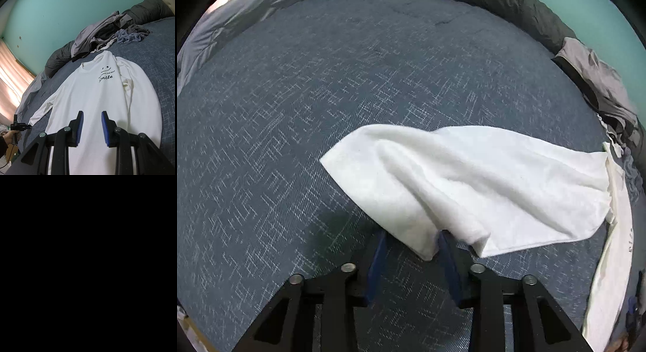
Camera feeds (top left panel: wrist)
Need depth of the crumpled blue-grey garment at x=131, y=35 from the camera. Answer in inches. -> 13.1 inches.
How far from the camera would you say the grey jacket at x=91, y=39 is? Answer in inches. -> 21.7 inches.
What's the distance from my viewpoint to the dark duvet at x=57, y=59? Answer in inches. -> 37.4 inches.
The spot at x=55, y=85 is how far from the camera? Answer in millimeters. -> 642 millimeters.
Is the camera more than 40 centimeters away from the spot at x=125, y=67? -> Nope.
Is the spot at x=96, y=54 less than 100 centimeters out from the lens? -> Yep.
